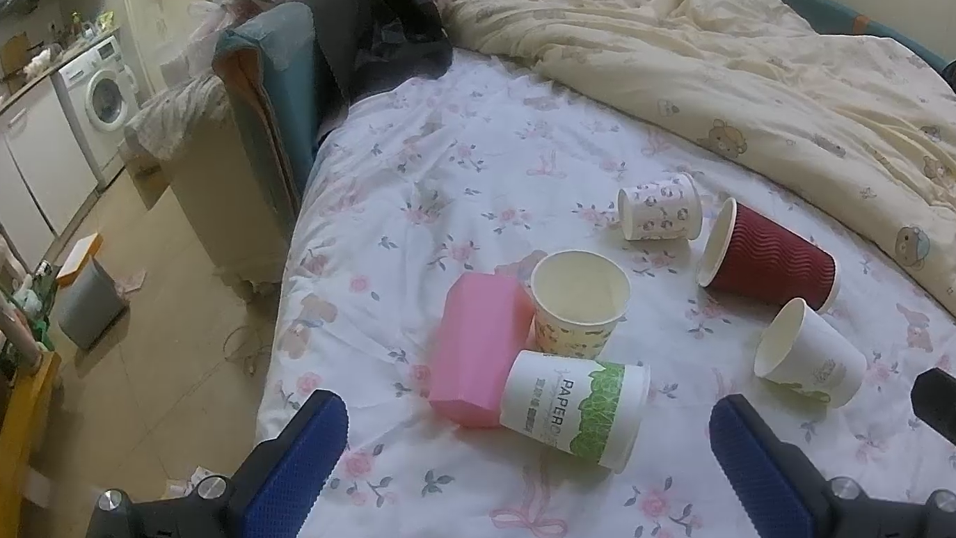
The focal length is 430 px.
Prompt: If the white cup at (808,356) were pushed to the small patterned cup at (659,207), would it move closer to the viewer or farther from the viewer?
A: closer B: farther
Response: B

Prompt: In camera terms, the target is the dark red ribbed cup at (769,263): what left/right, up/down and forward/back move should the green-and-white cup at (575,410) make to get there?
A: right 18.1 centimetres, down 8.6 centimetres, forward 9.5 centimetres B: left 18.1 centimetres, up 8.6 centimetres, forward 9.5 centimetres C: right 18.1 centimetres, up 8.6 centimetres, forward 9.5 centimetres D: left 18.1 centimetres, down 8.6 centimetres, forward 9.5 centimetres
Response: C

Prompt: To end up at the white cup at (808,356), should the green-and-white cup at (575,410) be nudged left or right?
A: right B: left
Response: A

